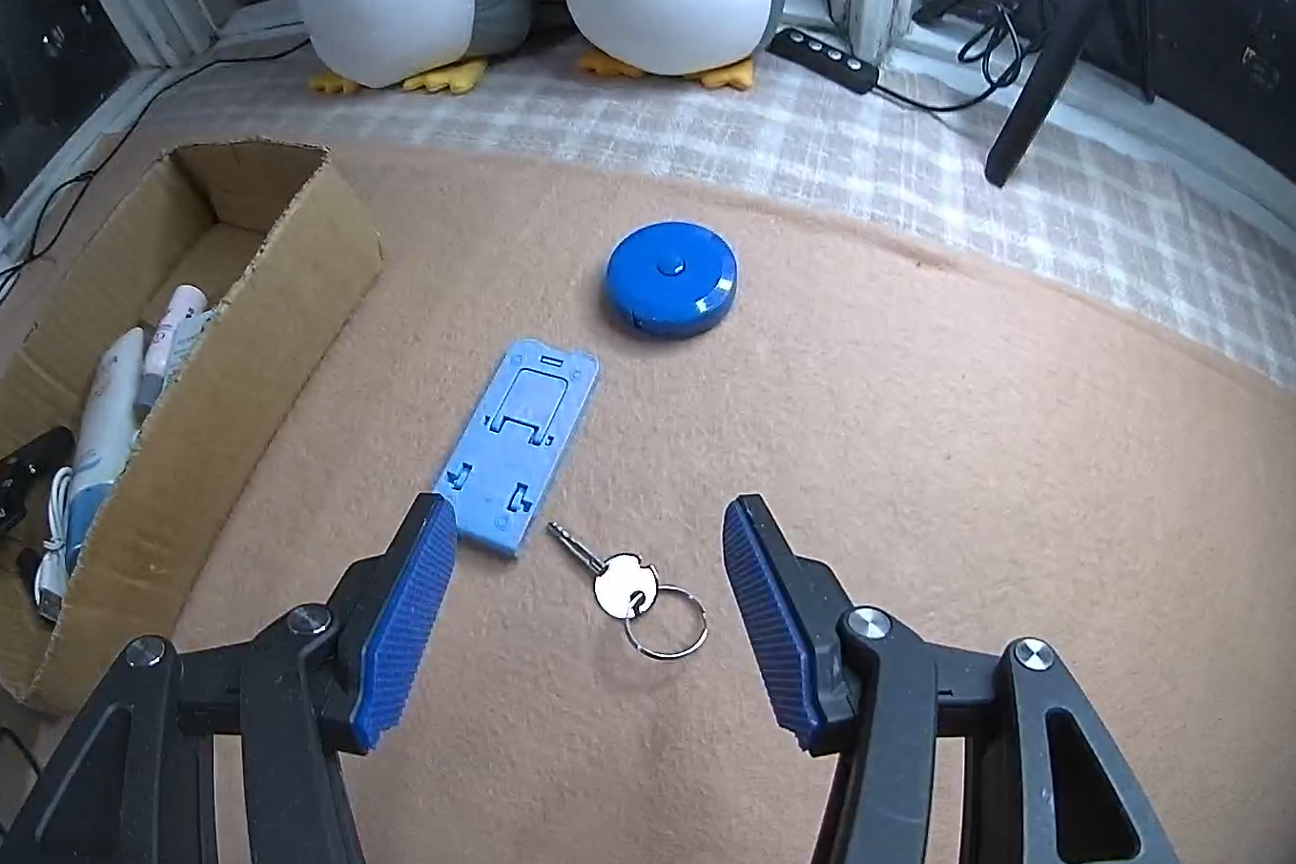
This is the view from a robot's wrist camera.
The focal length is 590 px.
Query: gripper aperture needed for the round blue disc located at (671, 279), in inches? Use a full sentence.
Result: The real width of the round blue disc located at (671, 279) is roughly 1.9 inches.
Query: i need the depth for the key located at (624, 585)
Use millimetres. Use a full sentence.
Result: In camera coordinates, the key located at (624, 585) has a depth of 173 millimetres.
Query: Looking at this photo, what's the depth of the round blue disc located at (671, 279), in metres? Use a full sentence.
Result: From the viewpoint of this photo, the round blue disc located at (671, 279) is 0.216 metres away.
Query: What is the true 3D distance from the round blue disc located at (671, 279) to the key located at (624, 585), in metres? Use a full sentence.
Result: Going straight from the round blue disc located at (671, 279) to the key located at (624, 585) covers 0.110 metres.
